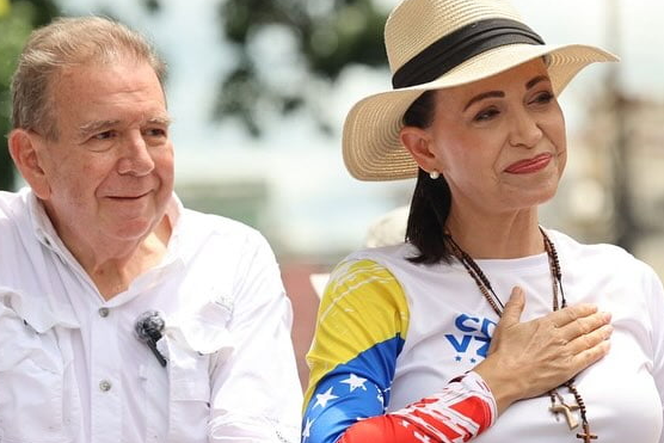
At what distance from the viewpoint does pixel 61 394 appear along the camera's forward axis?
5.98m

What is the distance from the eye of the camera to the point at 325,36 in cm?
2659

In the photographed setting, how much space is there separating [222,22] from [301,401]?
21.7 metres

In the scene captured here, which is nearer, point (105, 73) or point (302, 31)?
point (105, 73)

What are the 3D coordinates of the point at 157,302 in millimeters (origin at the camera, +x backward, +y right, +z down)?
(-6281, -349, 162)

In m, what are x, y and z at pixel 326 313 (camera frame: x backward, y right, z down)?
(-5.72, -0.01, 0.17)

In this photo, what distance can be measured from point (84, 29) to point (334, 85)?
2072 cm

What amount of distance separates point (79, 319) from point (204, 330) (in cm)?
25

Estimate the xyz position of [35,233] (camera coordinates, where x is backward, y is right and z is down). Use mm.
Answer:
(-6345, -599, 24)

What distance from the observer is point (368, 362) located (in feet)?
18.3

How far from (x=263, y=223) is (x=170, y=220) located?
3463 centimetres

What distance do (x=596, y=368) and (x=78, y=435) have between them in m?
1.03

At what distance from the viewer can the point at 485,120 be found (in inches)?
225

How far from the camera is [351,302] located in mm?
5687

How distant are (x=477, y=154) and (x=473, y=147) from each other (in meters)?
0.02

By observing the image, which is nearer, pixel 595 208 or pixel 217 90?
pixel 217 90

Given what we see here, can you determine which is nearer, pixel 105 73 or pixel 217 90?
pixel 105 73

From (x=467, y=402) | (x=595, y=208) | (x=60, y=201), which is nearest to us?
(x=467, y=402)

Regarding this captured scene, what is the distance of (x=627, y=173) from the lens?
39397 millimetres

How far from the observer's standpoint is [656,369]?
5900mm

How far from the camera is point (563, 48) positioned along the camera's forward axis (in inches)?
227

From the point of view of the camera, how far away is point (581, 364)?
18.1ft

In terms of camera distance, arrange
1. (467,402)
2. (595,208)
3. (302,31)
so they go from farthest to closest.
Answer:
1. (595,208)
2. (302,31)
3. (467,402)
